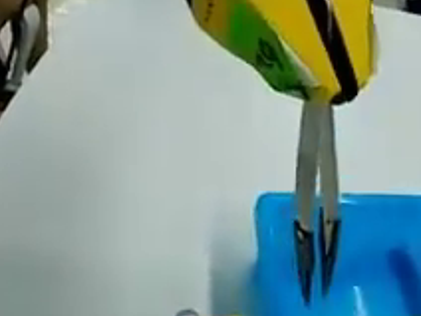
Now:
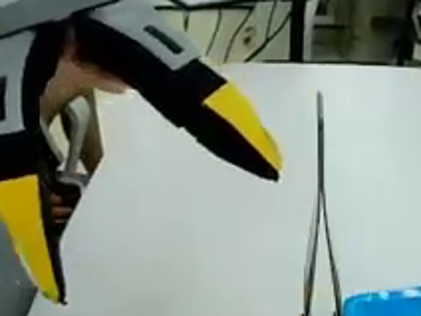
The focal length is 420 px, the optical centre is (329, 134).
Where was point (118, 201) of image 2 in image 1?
[54, 96]
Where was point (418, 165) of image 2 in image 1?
hidden
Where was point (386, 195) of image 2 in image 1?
hidden
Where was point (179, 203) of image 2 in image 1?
[113, 101]
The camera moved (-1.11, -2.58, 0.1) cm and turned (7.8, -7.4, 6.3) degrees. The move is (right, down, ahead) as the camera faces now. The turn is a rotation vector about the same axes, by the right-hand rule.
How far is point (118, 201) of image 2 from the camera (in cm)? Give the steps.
In image 1: (54, 96)
Lens distortion: too large to triangulate
Estimated depth ≈ 35.7 cm
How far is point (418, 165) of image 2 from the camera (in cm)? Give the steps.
In image 1: hidden, so can't triangulate
Estimated depth ≈ 46.1 cm
